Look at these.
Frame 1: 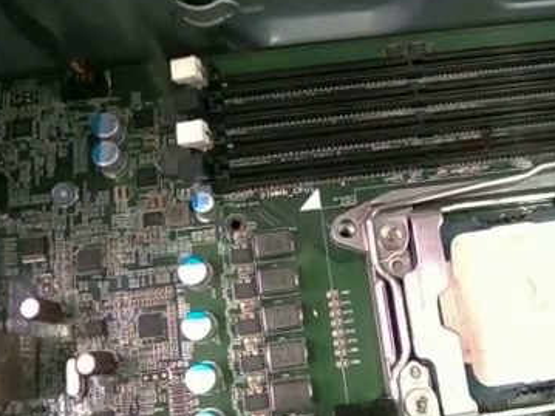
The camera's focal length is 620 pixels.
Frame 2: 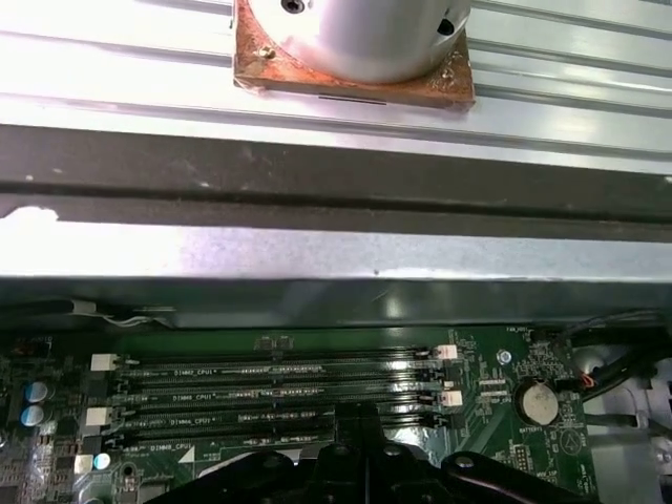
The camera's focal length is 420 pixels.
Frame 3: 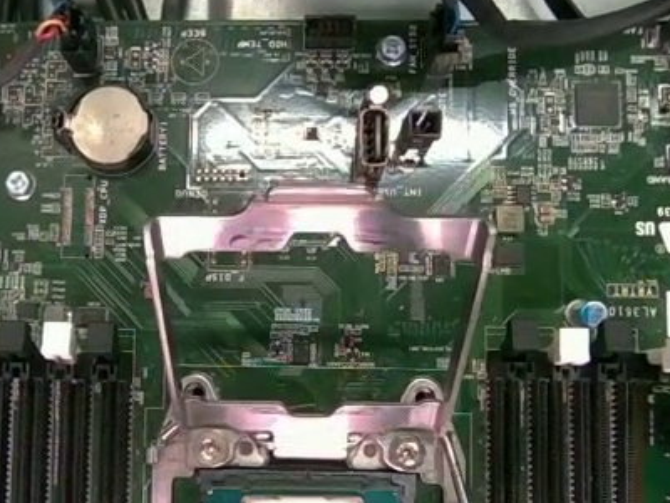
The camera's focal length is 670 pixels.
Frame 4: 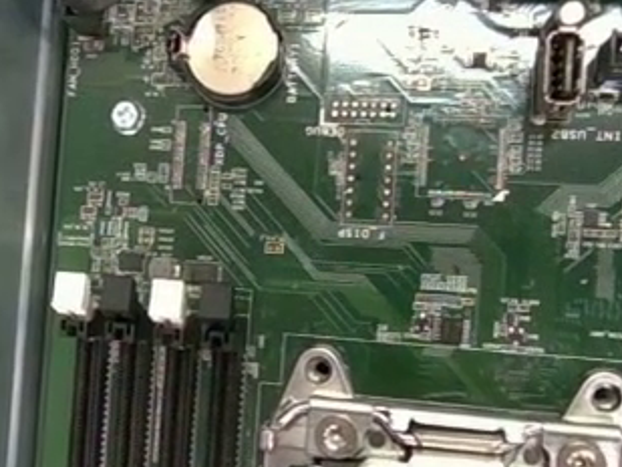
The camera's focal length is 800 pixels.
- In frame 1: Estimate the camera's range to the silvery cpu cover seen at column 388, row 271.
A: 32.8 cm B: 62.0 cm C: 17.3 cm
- C
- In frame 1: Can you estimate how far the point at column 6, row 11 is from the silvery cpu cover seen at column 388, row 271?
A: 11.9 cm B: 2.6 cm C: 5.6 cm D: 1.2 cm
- A
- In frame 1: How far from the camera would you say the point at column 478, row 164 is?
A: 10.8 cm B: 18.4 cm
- B
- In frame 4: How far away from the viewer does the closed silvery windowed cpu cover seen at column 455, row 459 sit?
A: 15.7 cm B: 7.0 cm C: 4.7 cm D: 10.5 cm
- A
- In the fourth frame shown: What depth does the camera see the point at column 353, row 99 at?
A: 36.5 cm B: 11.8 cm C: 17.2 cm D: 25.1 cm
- C
